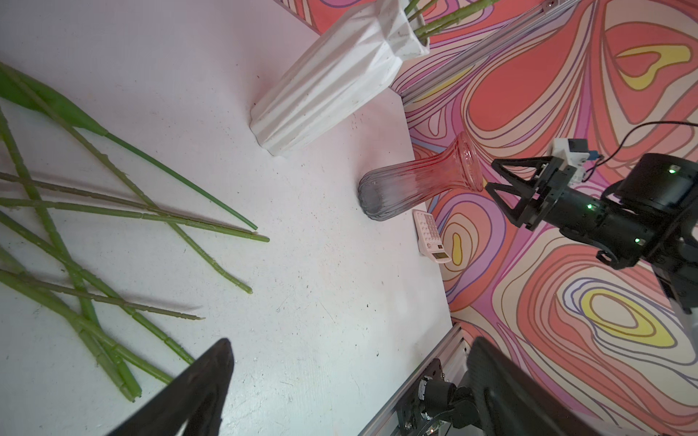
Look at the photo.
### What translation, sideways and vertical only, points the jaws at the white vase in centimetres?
left: 0.0, up: 10.1

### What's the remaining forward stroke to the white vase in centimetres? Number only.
22.1

